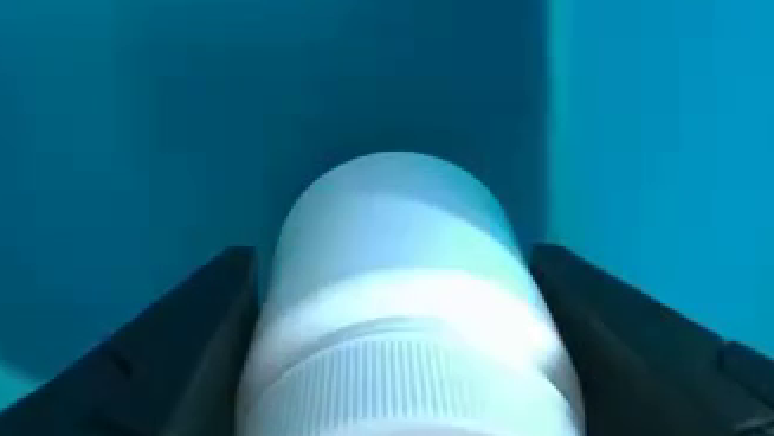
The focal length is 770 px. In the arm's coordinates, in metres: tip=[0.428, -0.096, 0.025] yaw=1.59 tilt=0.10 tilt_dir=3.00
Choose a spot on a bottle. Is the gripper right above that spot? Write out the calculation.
Bottle: pixel (398, 375)
Spot straight below the gripper: (408, 287)
Offset right in the picture ≈ -0.006 m
Offset up in the picture ≈ 0.011 m, ignoring height (the point only appears below the landing spot because of the viewpoint)
Picture right, in the arm's axes = (cos(yaw), sin(yaw)) = (cos(1.59), sin(1.59)) = (-0.019, 1.000)
Picture up, in the arm's axes = (-sin(yaw), cos(yaw)) = (-1.000, -0.019)
Move = offset right × picture right + offset up × picture up = -0.006 × (-0.019, 1.000) + 0.011 × (-1.000, -0.019) = (-0.011, -0.006) m
New position = tip + move = (0.428, -0.096) + (-0.011, -0.006) = (0.417, -0.102) m
Distance to move = √((-0.011)² + (-0.006)²) = 0.013 m
Lined up (within 0.02 m)? 0.013 < 0.02, so yes
